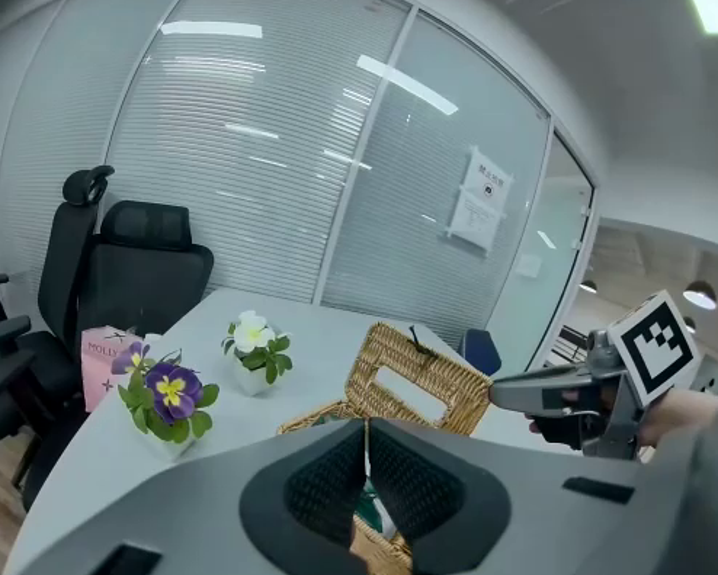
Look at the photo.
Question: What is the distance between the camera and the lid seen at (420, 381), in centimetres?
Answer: The depth is 23.8 centimetres.

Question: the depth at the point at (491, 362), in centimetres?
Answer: 112.4 centimetres or so.

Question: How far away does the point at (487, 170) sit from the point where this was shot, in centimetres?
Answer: It's roughly 102.4 centimetres from the lens.

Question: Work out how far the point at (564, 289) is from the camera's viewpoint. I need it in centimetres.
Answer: I'd estimate 156.7 centimetres.

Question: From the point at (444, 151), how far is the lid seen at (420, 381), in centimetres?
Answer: It comes to 111.0 centimetres.

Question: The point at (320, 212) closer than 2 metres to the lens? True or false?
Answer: True

